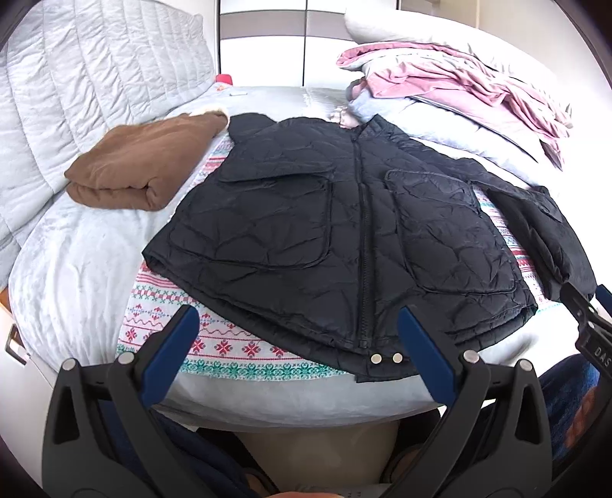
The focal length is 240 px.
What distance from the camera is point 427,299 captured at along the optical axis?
225 millimetres

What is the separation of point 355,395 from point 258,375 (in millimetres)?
97

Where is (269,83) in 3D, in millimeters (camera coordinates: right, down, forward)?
(-262, -1577, 1922)

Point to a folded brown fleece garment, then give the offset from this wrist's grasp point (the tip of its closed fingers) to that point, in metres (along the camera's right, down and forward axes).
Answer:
(142,165), offset (-0.275, -0.174, 0.207)

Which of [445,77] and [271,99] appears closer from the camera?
[445,77]

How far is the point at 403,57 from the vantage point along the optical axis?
1.525 feet

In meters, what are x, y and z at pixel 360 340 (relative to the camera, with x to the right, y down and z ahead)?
(0.061, 0.092, 0.206)

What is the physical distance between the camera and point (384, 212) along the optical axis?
0.330 m

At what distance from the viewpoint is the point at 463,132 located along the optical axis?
19.75 inches

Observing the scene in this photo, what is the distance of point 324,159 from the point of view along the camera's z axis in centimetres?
44.8

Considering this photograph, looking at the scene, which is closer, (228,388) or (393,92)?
(228,388)

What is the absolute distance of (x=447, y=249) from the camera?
27.0 centimetres

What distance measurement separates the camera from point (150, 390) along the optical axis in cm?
5.7

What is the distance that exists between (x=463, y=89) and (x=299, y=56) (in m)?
1.918

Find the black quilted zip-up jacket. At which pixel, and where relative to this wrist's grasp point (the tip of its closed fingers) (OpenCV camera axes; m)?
(318,230), offset (0.027, -0.051, 0.163)

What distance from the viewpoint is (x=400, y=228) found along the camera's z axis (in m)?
0.305

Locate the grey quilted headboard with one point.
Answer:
(77,77)

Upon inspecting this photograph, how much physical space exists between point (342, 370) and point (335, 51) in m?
2.398

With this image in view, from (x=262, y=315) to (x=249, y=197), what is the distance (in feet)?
0.615

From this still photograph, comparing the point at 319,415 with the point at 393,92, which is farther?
the point at 393,92

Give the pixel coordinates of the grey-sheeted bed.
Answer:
(77, 268)
